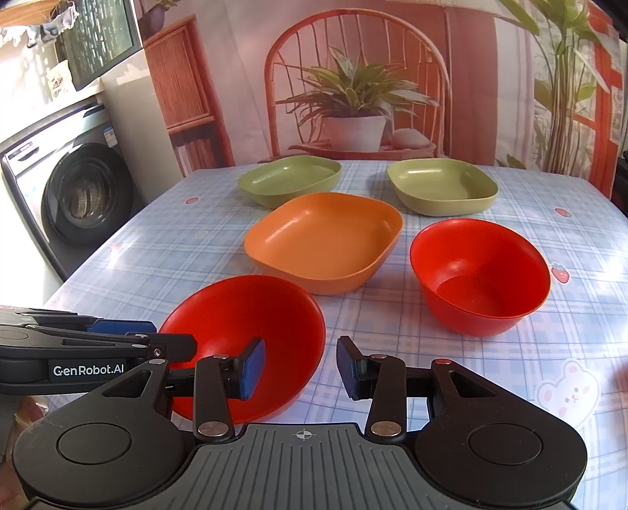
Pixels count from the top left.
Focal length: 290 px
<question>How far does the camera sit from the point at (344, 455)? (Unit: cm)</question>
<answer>Approximately 4.9 centimetres</answer>
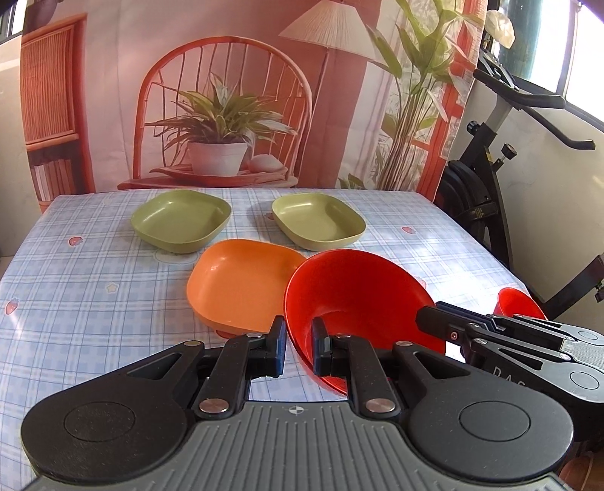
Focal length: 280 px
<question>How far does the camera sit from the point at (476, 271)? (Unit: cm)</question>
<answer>Approximately 47.5 centimetres</answer>
